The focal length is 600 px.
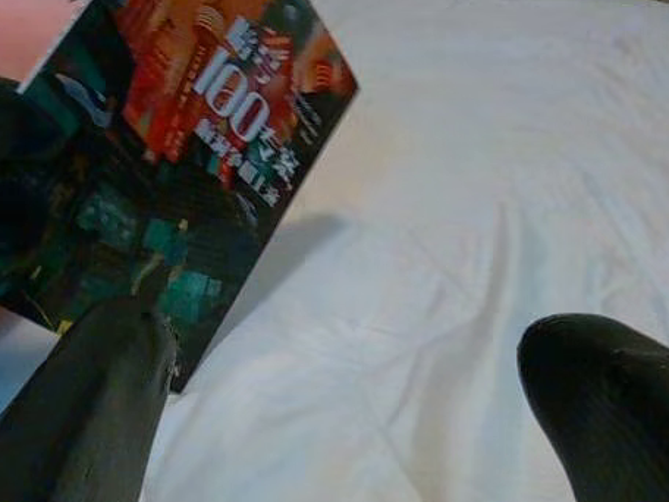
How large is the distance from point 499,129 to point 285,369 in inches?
14.24

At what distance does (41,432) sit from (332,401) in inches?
9.27

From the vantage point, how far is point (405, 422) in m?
0.281

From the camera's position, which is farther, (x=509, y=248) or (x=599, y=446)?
(x=509, y=248)

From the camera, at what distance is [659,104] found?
63.9 cm

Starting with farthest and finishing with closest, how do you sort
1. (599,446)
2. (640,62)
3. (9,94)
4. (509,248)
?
(640,62), (509,248), (9,94), (599,446)

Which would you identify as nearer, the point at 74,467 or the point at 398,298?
the point at 74,467

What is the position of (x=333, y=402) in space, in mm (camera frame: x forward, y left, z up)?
(288, 1, -74)

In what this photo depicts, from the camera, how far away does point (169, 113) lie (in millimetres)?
264

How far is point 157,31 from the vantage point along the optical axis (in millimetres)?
251

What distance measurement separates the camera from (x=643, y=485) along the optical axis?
0.072 m

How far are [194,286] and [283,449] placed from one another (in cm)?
9.0

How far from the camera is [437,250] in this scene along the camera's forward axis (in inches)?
15.72

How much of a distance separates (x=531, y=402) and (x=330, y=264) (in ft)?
0.916

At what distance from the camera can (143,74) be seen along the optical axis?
251 mm

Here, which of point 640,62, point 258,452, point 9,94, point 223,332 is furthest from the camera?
point 640,62

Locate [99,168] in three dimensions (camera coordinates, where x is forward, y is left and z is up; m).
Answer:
(0.247, 0.098, 0.034)

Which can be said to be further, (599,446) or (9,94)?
(9,94)

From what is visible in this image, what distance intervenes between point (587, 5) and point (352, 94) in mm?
774

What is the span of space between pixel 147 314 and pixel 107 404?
0.023m

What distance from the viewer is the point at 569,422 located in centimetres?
8.9

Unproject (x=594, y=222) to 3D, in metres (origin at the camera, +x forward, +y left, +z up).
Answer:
(0.441, -0.187, 0.020)

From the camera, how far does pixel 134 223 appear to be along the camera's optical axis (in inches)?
10.38
